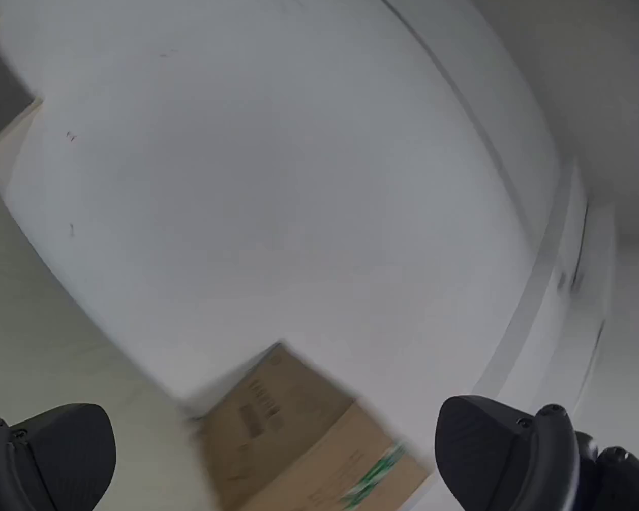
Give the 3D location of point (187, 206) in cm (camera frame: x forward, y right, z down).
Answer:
(104.3, -51.1, -19.7)

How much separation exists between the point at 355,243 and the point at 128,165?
1.052 meters

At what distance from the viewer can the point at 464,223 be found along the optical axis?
175.3 cm

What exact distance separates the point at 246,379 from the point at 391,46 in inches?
84.13

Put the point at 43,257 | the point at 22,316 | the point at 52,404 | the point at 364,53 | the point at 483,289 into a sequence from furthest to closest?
the point at 483,289 → the point at 364,53 → the point at 43,257 → the point at 22,316 → the point at 52,404

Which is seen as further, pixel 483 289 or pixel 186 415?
pixel 483 289

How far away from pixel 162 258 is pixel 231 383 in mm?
597

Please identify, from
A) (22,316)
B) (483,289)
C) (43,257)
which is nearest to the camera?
(22,316)

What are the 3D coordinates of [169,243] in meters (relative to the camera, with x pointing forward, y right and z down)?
(1.008, -0.576, -0.049)

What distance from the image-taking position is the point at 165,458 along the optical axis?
0.530 meters

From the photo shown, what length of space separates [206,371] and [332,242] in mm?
787

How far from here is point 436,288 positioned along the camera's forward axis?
161.6 centimetres

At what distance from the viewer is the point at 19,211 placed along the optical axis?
705 mm

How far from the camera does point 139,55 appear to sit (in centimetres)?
92.5

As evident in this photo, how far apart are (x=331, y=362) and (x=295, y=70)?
4.729ft

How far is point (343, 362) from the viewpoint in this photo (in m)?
1.346

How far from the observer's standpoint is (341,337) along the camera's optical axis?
1339 millimetres

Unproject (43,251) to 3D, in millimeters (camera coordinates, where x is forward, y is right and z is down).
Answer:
(764, -1050, -27)

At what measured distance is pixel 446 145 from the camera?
1727mm

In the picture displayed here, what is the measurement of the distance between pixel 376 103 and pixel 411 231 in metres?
0.731

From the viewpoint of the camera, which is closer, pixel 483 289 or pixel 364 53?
pixel 364 53

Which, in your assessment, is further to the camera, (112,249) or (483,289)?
(483,289)

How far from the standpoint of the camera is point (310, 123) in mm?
1290
